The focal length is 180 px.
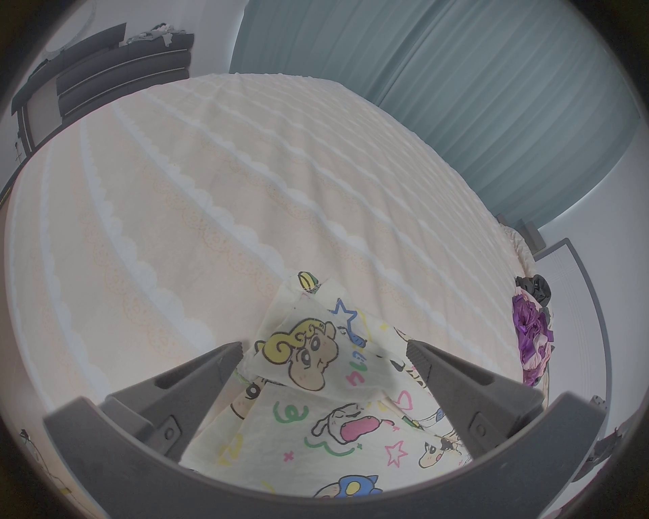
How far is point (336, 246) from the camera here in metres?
0.169

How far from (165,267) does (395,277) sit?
0.210 meters

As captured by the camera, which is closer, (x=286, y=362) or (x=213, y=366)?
(x=213, y=366)

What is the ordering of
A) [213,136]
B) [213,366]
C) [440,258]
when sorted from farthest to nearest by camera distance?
[440,258] > [213,136] > [213,366]

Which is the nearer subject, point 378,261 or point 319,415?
point 319,415

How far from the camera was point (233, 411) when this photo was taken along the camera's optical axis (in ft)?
0.241

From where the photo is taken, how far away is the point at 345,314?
132 mm

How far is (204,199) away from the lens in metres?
0.136

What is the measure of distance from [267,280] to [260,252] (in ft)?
0.078

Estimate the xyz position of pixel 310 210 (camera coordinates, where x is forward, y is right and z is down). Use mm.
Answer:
(180, -14, -51)

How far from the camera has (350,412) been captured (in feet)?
0.320

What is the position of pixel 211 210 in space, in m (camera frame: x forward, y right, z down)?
(0.135, -0.098, -0.043)

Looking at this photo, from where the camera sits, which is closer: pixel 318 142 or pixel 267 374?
pixel 267 374

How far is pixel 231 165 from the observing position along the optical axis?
0.547 feet

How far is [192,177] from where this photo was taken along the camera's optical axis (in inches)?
5.49

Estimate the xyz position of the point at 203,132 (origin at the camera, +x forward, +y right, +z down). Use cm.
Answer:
(17.5, -16.0, -17.0)

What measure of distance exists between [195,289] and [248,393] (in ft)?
0.251

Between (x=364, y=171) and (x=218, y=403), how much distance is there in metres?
0.336

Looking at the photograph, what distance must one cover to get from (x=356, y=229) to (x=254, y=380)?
6.67 inches

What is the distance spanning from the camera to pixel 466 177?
3.395 ft

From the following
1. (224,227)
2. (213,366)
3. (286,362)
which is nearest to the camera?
(213,366)

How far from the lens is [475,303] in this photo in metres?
0.249

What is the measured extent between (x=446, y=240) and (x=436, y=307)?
0.567 feet
